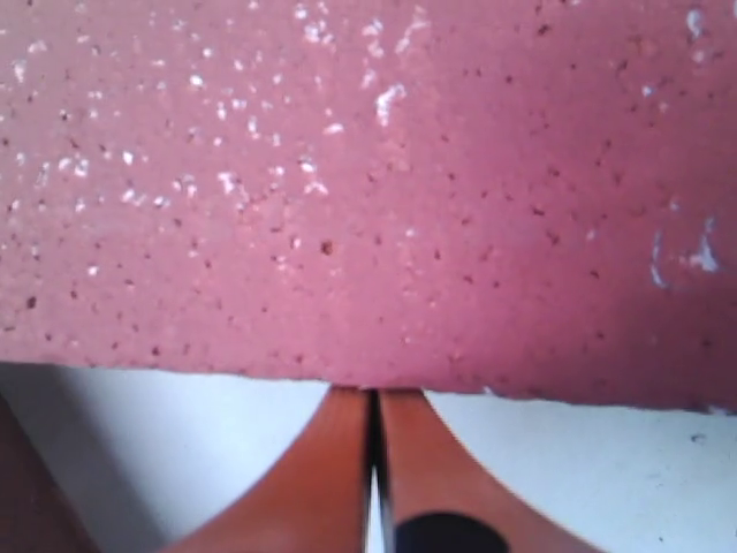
The photo places the surface at (183,389) at a depth of one hundred ninety-eight millimetres.
Between the surface at (108,434) and the surface at (480,523), the nearer to the camera turns out to be the surface at (480,523).
From the lens, the surface at (210,494) is about one hundred eighty-nine millimetres away.
The surface at (432,441) has a depth from the camera of eighty-two millimetres.
The camera is separated from the surface at (717,506) by one hundred eighty-five millimetres.
